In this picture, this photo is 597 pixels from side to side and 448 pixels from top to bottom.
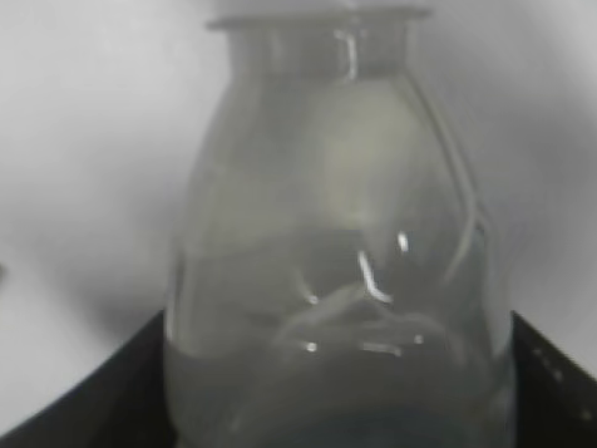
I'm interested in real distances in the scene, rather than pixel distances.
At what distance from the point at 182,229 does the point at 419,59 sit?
63 mm

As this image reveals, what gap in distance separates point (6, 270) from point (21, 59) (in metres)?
0.047

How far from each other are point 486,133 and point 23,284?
0.108 metres

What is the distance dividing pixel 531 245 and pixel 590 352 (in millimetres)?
35

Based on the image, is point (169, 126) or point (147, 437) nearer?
point (147, 437)

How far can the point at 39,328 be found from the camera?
0.481ft

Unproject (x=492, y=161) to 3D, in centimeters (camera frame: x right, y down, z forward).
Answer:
(4.3, -1.4, 13.5)

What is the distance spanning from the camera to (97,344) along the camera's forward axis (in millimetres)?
149

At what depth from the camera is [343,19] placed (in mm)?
121

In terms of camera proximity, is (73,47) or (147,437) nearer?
(147,437)

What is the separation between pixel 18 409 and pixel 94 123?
0.243ft

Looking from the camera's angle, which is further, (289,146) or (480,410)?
(289,146)

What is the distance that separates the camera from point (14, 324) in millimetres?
146

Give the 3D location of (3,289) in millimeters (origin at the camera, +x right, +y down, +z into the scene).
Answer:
(-65, 14, 142)

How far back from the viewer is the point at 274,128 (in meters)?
0.128

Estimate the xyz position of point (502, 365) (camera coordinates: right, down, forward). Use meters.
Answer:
(0.034, 0.024, 0.104)

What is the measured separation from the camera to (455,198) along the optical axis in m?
0.136

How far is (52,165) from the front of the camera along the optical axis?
0.132 m

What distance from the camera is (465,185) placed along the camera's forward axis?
13.6cm

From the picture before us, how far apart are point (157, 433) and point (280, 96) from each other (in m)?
0.067

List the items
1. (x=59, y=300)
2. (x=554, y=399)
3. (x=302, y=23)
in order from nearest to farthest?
(x=554, y=399)
(x=302, y=23)
(x=59, y=300)

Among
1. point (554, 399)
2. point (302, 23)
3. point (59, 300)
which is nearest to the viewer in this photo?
point (554, 399)

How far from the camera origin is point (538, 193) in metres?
0.139
